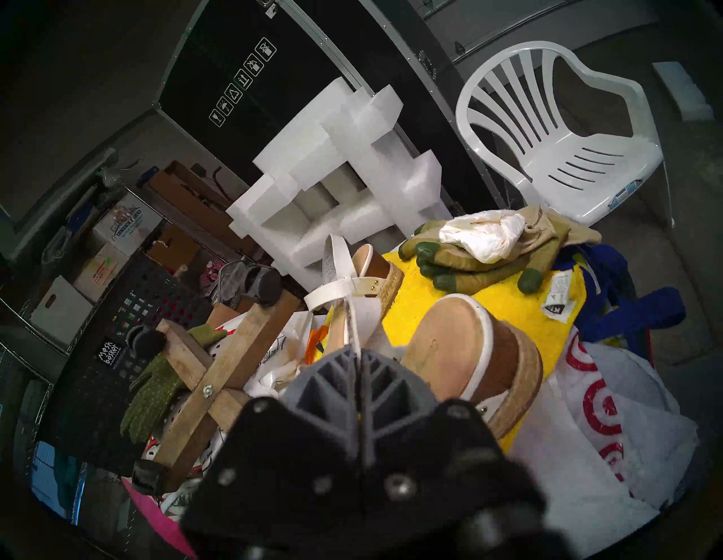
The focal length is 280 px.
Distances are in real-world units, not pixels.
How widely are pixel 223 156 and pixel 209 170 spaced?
5.850 feet

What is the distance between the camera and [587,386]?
0.565 feet

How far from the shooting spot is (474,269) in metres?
0.273

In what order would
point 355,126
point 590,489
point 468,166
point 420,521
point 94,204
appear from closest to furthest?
1. point 420,521
2. point 590,489
3. point 355,126
4. point 468,166
5. point 94,204

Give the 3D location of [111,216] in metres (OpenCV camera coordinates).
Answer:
(-1.713, -0.421, 1.629)

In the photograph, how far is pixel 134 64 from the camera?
220.1 cm

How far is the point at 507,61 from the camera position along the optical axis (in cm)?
82.9

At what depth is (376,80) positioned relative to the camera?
918mm

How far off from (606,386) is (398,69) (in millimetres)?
1072

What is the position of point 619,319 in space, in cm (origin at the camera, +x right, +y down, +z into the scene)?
(20.7, 3.3, 18.6)

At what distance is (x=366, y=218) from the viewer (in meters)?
0.974

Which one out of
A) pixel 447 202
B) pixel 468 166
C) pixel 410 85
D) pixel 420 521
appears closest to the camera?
pixel 420 521

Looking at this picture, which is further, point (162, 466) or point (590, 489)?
point (162, 466)

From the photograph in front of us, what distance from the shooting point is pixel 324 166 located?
0.862m

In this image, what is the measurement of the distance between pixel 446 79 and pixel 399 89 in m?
0.338

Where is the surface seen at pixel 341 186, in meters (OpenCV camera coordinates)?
(-0.077, -0.392, 1.178)

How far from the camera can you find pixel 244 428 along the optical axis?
0.229 feet

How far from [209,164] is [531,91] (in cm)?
300.2

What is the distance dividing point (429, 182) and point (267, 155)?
71.7cm

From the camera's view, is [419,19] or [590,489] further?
[419,19]

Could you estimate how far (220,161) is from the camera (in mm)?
1362

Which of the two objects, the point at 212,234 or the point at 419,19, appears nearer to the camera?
the point at 419,19

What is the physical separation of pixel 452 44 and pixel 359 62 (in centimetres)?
214.0
